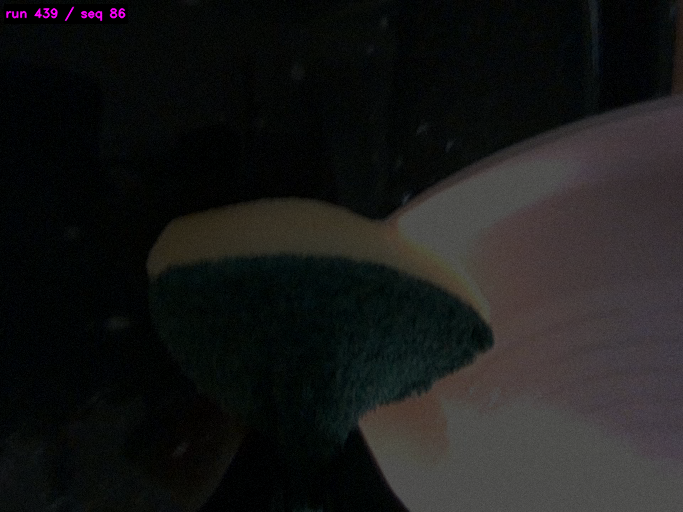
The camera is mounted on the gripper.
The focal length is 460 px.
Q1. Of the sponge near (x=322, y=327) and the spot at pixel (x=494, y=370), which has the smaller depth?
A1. The sponge near (x=322, y=327) is nearer.

